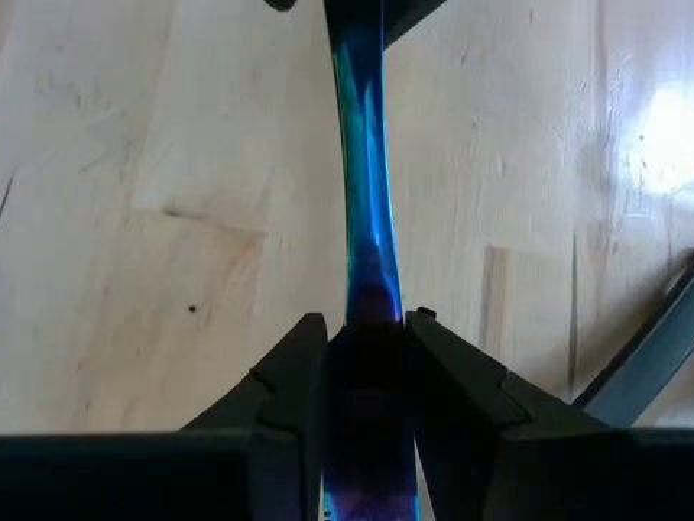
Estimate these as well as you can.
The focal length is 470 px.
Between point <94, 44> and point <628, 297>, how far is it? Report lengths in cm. 23.1 cm
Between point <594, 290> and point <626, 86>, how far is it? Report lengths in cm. 10.2 cm
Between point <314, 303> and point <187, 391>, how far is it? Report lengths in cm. 4.9 cm
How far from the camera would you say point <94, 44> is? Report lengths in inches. 5.8 in
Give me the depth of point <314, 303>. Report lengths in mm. 161 mm
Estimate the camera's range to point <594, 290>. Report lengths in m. 0.204 m
